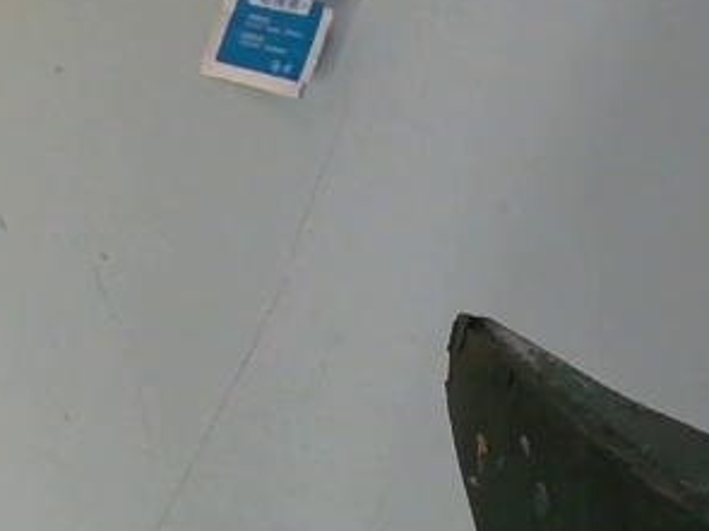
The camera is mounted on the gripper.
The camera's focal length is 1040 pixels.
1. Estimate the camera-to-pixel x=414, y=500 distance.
14.5 in
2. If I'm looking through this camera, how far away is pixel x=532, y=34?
14.9 in
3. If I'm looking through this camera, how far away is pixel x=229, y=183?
15.5 in
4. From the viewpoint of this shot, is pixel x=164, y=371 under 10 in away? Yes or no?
No
